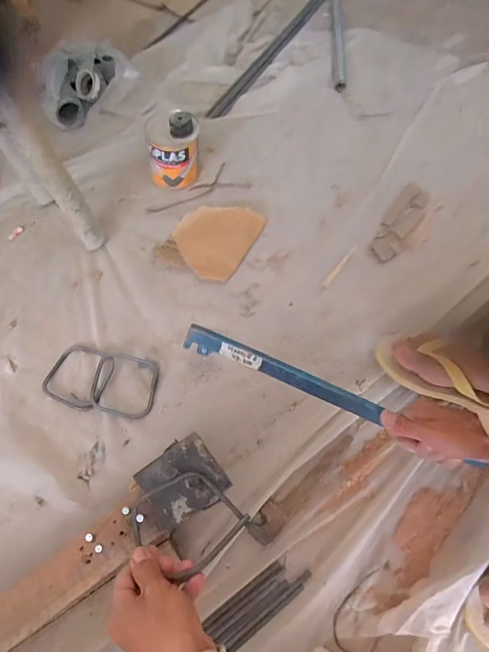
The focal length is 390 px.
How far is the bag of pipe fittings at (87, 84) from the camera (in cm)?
81.8
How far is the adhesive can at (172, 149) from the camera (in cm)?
72.7
